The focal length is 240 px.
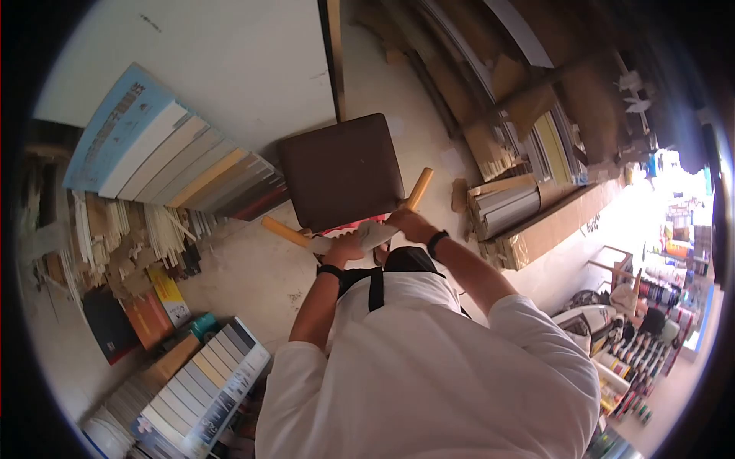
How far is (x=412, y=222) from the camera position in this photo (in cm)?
62.3

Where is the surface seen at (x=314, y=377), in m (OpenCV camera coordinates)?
(-0.078, 0.200, 0.272)

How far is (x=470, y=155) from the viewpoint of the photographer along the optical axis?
4.307ft

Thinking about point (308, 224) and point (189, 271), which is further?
point (189, 271)

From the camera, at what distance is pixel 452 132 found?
1293 millimetres

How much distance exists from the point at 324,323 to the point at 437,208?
110.1cm

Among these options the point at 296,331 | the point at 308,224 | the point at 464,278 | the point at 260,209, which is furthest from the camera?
the point at 260,209

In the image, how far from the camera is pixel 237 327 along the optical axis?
131.1cm

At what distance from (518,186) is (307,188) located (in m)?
1.217

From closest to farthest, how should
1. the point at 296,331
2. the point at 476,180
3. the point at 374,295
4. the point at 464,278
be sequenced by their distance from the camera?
the point at 296,331
the point at 464,278
the point at 374,295
the point at 476,180

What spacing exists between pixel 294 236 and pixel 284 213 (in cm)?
70.8

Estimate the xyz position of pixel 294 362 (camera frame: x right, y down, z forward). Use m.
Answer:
(-0.115, 0.196, 0.301)

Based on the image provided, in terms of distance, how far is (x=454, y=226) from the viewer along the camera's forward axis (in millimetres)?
1428

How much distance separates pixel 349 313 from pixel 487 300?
29.6 centimetres

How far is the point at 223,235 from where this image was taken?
1289mm

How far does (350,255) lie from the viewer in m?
0.613

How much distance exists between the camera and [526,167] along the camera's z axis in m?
1.174

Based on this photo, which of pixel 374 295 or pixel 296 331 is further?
pixel 374 295

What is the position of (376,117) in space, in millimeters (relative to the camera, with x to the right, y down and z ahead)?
(20, -477, 899)

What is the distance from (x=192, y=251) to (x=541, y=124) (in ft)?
6.681

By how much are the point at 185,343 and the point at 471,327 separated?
146.3cm

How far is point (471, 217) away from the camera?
4.345 ft

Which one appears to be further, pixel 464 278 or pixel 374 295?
pixel 374 295
